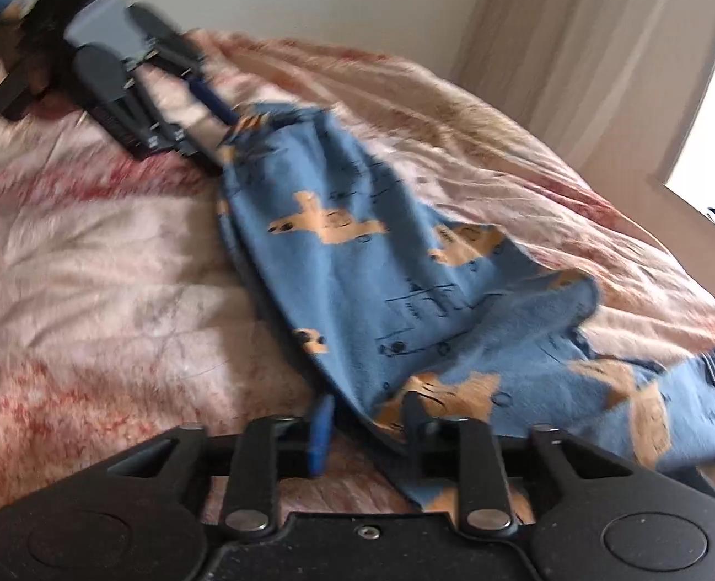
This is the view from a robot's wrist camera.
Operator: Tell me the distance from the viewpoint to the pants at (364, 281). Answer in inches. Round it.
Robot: 10 inches
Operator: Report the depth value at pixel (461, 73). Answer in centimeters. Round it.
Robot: 216 centimeters
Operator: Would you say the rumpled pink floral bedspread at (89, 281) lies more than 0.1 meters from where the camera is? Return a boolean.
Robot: True
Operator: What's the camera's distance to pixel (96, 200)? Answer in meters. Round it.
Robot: 0.26 meters
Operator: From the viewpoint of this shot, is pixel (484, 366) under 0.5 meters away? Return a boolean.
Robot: True
